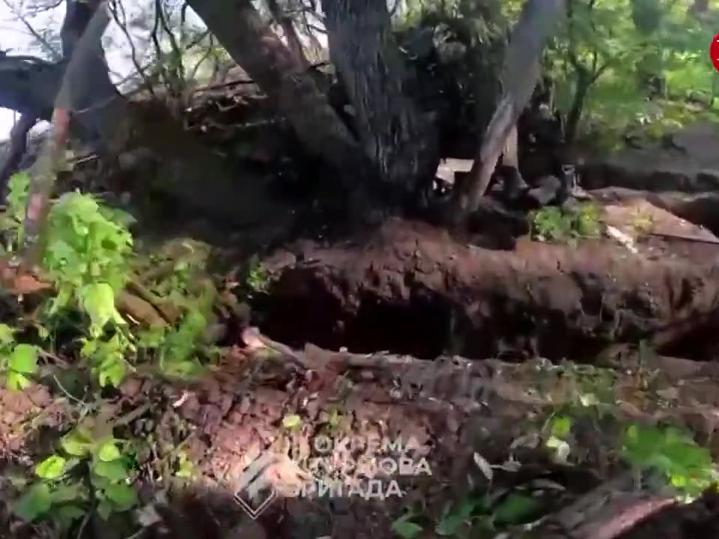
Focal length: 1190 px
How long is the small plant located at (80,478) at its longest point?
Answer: approximately 0.39 meters
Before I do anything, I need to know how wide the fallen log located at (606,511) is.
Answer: approximately 0.16 meters
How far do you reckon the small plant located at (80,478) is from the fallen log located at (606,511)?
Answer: approximately 1.57 meters
